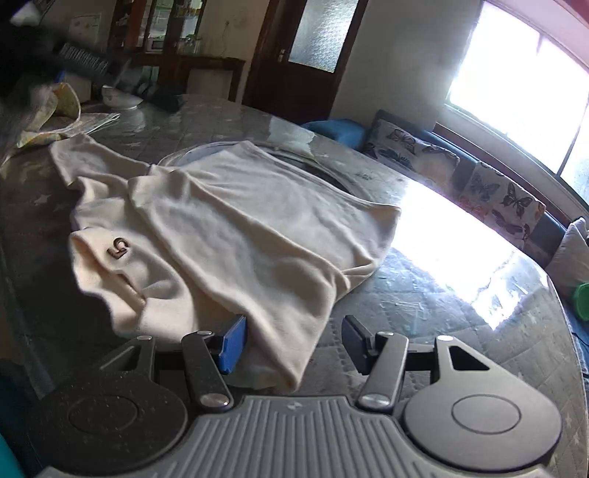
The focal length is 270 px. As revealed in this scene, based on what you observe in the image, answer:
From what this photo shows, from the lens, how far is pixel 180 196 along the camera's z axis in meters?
0.257

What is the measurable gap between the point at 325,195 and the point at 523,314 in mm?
352

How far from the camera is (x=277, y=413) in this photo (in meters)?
0.051

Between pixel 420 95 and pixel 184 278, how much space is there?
2049 millimetres

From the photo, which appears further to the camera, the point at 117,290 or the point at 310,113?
the point at 310,113

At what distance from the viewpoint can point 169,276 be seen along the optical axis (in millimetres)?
180

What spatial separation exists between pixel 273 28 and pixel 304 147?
226.8 centimetres

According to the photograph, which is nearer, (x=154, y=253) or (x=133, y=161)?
(x=154, y=253)

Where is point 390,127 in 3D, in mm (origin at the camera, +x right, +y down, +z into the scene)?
(635, -852, 1604)

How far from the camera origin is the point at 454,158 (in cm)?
148.4

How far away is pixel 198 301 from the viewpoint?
0.572ft

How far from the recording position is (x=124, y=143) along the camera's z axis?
361mm

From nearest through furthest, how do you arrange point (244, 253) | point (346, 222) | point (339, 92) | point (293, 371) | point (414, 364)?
point (414, 364) < point (293, 371) < point (244, 253) < point (346, 222) < point (339, 92)

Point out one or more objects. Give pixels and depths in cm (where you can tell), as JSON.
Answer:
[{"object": "cream long-sleeved shirt", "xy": [236, 228], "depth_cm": 24.4}, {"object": "white bowl", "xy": [120, 97]}, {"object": "crumpled bag", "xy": [48, 110]}]

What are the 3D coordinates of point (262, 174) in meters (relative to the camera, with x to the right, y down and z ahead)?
(-0.046, -0.113, 0.371)

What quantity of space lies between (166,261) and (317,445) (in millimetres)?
186

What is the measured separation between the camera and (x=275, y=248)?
0.743ft

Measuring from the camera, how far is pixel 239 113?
0.631 m
